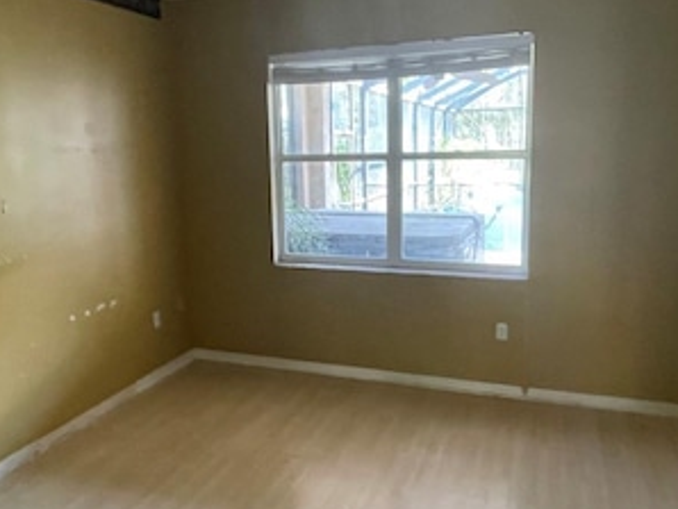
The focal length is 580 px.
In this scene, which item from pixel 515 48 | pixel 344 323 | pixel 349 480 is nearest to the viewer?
pixel 349 480

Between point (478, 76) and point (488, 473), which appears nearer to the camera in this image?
point (488, 473)

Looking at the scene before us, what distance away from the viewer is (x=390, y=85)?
11.5 feet

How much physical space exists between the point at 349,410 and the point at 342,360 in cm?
52

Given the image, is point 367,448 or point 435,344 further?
point 435,344

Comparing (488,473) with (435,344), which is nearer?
(488,473)

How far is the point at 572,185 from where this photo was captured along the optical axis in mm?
3187

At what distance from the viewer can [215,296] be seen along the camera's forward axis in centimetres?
408

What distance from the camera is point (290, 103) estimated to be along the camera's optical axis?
378cm

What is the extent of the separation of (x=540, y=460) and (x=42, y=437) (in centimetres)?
249

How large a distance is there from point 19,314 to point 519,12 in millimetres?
3012

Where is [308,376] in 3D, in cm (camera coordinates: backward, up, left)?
(-387, -81, 22)

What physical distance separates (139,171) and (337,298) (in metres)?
1.50

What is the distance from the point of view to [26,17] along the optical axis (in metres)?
2.74

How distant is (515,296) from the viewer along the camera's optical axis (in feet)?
11.1

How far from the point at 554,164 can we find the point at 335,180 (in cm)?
133

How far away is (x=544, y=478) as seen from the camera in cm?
264

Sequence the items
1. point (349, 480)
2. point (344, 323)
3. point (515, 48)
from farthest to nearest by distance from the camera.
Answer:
point (344, 323) → point (515, 48) → point (349, 480)

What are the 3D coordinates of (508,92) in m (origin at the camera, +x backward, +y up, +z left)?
(-3.32, 0.93, -0.95)

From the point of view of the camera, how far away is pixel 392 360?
12.2 ft

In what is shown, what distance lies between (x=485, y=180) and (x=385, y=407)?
1453mm

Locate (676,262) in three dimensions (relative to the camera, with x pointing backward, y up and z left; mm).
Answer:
(-3062, -40, -1741)

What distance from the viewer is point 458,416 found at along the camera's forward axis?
3.25 m
